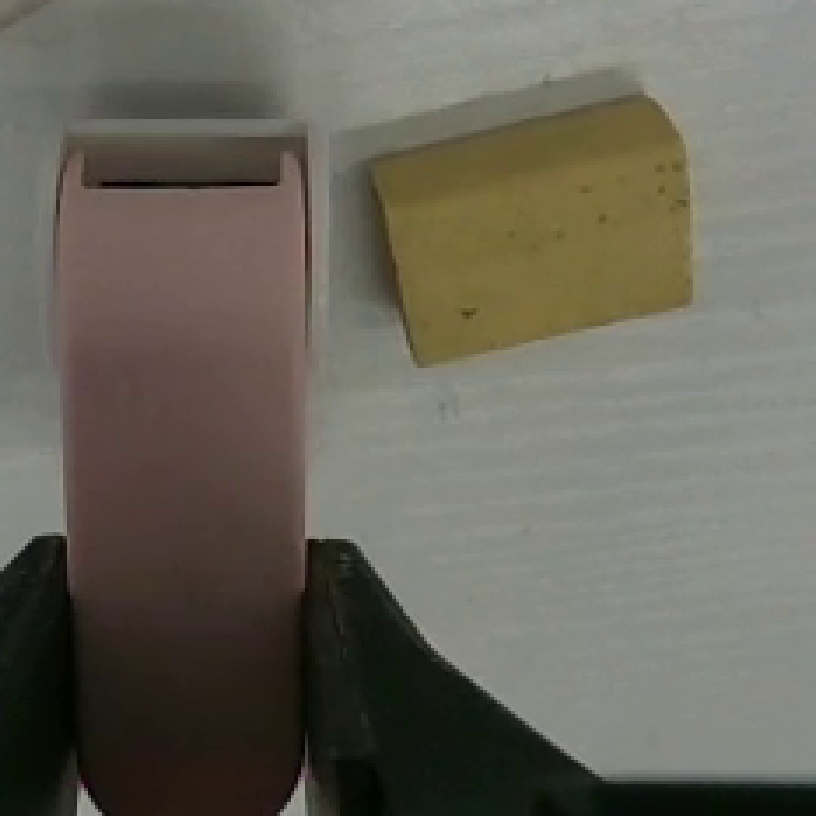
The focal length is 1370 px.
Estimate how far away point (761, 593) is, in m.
0.199
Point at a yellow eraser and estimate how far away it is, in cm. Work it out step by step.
Pixel: (530, 222)
Edges: (394, 264), (687, 195)
Size in pixels = √((687 − 394)² + (264 − 195)²) = 301 px
Actual size ≈ 3.2 cm
Depth = focal length × actual size ÷ size in pixels = 1370 × 3.2 ÷ 301 = 14.6 cm
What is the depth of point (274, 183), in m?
0.124
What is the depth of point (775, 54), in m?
0.148
